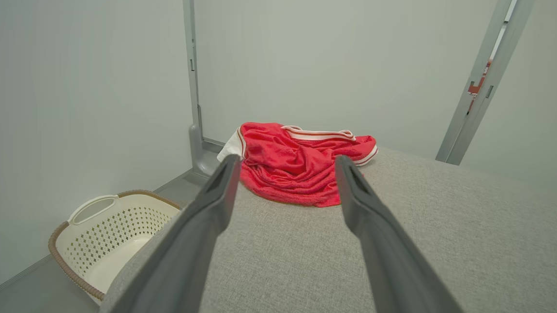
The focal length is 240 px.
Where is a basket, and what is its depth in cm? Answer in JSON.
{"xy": [115, 222], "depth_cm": 61.8}
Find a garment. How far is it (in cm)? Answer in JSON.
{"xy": [287, 153], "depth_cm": 36.2}
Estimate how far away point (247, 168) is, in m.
0.383
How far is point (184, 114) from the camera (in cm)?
76.9
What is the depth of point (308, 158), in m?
0.340
